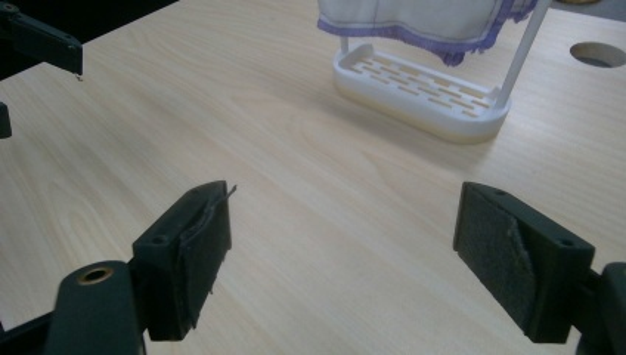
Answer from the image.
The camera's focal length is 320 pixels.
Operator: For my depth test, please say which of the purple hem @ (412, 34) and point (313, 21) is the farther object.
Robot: Farther: point (313, 21)
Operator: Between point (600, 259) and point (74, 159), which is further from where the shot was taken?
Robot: Point (74, 159), it's more distant.
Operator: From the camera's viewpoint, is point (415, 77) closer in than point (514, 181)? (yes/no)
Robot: No
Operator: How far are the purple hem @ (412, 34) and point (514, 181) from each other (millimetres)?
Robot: Estimated: 133 millimeters.
